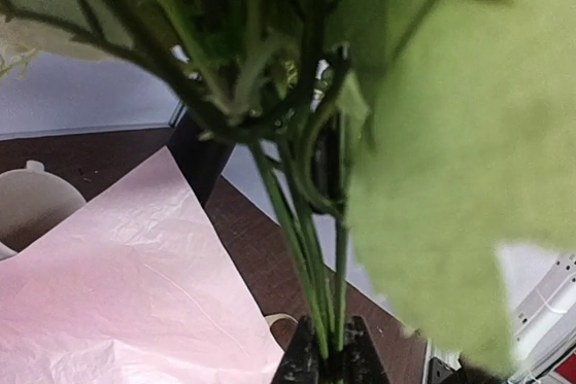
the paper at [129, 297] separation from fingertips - 21.1 centimetres
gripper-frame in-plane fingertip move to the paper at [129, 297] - 15.6 centimetres to the left / 10.8 centimetres down
